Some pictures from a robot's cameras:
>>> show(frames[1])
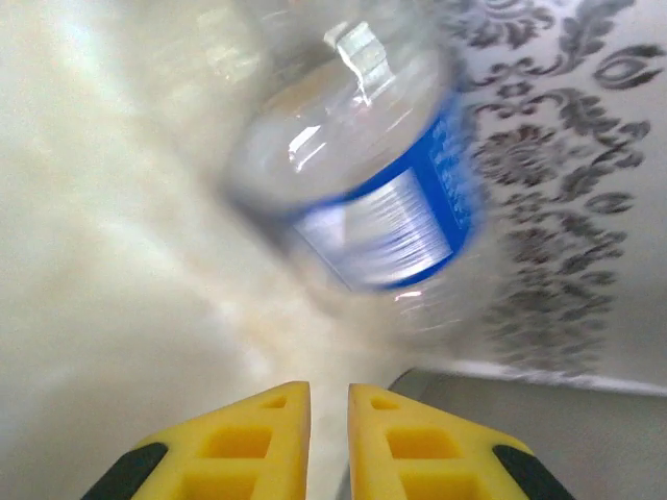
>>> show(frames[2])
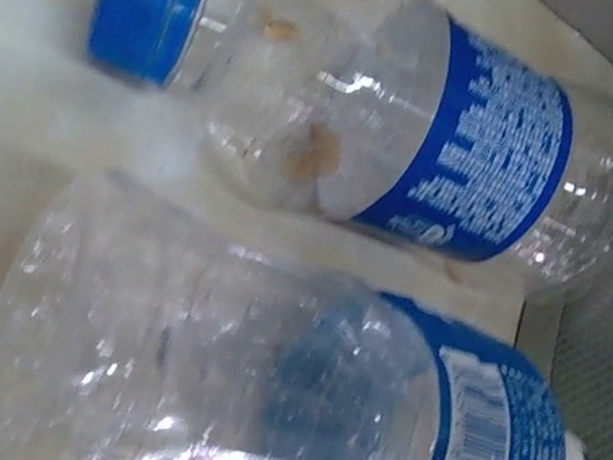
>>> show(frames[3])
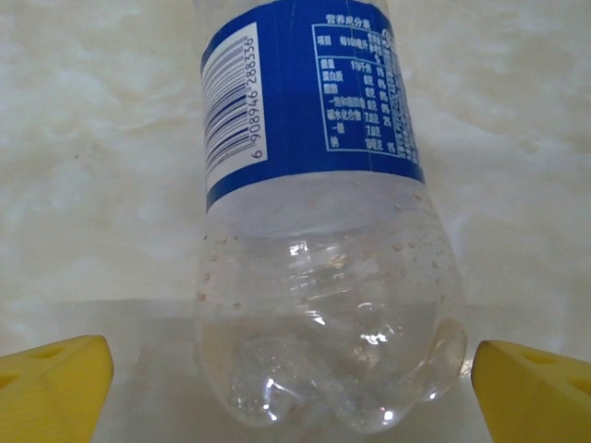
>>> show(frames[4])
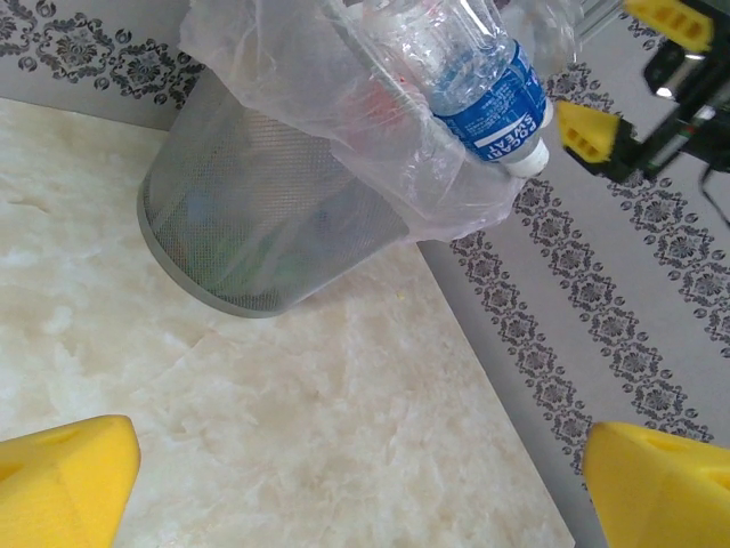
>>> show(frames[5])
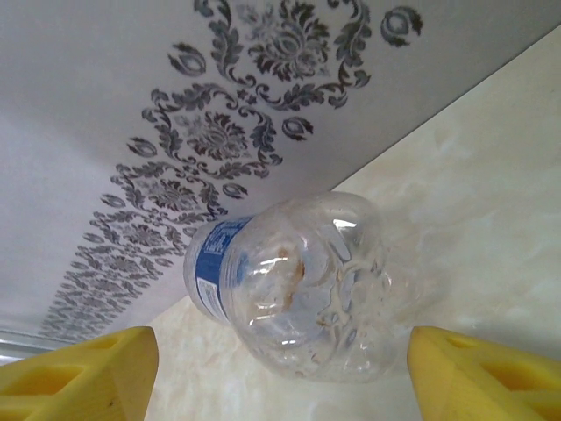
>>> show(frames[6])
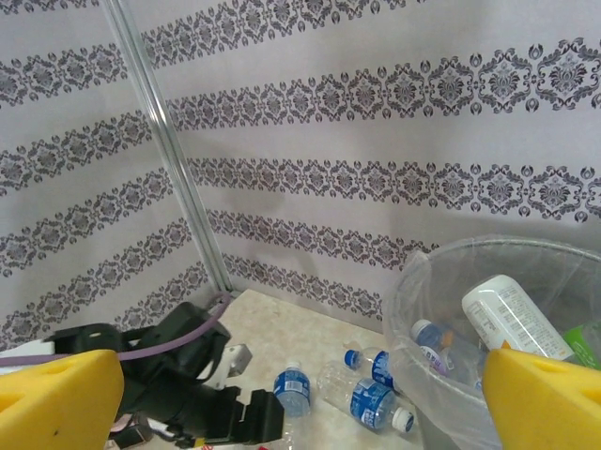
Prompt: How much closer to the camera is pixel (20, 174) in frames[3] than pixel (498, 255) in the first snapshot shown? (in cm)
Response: 6.7cm.

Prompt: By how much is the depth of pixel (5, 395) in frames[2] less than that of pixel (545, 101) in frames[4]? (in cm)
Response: 15.9cm.

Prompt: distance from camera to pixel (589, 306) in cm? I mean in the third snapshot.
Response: 12.1cm.

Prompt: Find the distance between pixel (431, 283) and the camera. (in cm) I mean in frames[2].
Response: 21.3cm.

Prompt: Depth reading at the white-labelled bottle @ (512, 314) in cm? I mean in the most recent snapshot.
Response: 38.0cm.

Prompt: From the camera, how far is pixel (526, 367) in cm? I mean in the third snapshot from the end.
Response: 76.3cm.

